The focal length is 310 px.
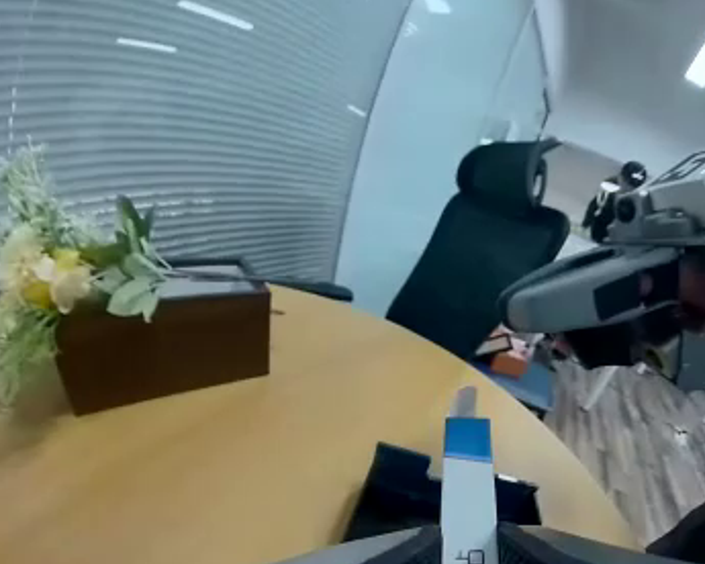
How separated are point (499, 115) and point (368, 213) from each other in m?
1.419

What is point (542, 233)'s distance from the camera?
482mm

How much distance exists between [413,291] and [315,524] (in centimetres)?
69.2

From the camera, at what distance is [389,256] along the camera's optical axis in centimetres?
147.2

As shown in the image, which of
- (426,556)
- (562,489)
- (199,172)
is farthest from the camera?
(199,172)

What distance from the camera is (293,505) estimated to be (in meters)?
0.193

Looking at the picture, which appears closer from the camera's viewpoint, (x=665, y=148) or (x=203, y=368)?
(x=203, y=368)

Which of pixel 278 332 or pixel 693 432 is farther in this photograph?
pixel 693 432

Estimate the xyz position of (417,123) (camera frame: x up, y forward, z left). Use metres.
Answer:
(0.665, 1.276, -0.233)

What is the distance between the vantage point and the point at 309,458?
0.237 meters

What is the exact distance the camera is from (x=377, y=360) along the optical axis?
0.405 m

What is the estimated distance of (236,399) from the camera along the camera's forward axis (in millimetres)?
299

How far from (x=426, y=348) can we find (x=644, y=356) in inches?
13.24

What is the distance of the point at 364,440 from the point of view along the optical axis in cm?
26.4

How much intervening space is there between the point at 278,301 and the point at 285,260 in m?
0.494

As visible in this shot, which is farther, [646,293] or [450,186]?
[450,186]

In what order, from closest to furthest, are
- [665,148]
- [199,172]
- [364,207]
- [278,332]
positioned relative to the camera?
[278,332] < [199,172] < [364,207] < [665,148]

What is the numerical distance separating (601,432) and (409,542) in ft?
6.506

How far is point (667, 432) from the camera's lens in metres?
1.276

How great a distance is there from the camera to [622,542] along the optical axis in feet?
0.448

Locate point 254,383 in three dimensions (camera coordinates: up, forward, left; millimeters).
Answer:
(-101, 327, 108)

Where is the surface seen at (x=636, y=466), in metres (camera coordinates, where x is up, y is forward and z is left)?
(-0.925, 0.968, -1.478)

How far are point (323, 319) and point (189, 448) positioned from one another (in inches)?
11.56
